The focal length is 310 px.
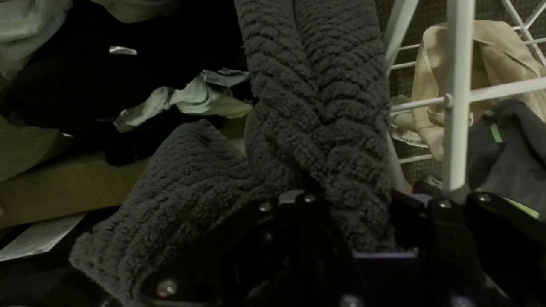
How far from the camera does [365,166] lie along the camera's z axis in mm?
130

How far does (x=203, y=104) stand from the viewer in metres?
0.621

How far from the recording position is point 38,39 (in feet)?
1.470

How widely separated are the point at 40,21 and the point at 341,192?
0.508m

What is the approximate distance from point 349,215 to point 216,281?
2.35 inches

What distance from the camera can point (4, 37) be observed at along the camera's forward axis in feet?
1.437

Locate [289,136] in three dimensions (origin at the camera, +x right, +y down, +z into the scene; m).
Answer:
(0.007, -0.008, 0.140)

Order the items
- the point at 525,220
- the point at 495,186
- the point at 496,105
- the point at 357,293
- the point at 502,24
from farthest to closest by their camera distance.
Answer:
the point at 502,24
the point at 496,105
the point at 495,186
the point at 525,220
the point at 357,293

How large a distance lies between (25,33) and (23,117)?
0.119 m

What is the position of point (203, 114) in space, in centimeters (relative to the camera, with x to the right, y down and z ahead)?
(-15.5, -8.5, 67.7)

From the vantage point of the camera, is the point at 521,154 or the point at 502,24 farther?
the point at 502,24

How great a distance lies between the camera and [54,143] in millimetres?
653

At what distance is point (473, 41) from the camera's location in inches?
26.97

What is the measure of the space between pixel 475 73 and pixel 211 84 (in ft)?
1.923

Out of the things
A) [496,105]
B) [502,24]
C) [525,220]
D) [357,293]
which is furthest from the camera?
[502,24]

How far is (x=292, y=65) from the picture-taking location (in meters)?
0.150

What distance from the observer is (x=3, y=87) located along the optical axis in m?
0.503

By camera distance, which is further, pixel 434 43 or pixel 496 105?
pixel 434 43

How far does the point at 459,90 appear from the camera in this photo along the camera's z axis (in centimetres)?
25.2

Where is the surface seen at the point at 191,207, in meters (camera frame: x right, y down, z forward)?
(-0.038, 0.024, 0.140)

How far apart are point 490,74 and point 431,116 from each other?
0.447 ft

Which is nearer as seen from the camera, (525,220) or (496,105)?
(525,220)

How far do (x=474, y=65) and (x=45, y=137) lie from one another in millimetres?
927
